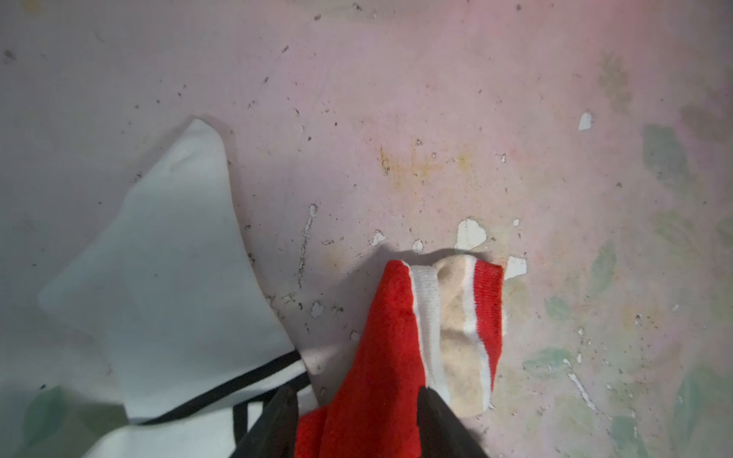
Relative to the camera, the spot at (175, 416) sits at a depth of 4.8 inches.
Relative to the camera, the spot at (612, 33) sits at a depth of 6.1 inches.
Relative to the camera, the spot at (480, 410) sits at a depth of 5.4 inches.
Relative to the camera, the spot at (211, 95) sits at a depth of 4.8 inches.
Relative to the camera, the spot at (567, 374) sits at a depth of 6.5 inches.
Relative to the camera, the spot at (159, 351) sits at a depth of 4.8 inches.
